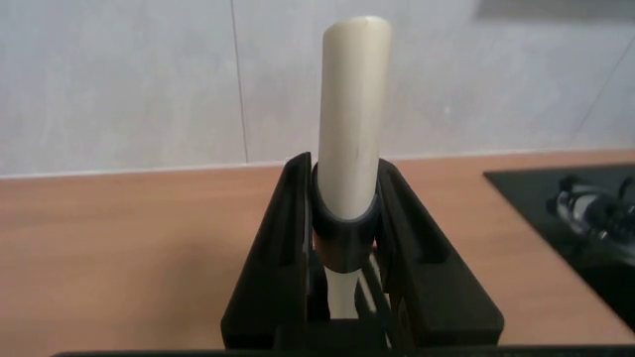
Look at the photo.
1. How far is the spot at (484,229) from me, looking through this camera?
573 millimetres
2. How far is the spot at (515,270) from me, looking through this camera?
504 millimetres
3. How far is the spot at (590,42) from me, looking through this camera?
643 millimetres
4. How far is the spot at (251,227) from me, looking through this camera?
527 millimetres
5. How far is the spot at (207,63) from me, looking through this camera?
549 millimetres
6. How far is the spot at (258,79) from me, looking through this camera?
580 millimetres
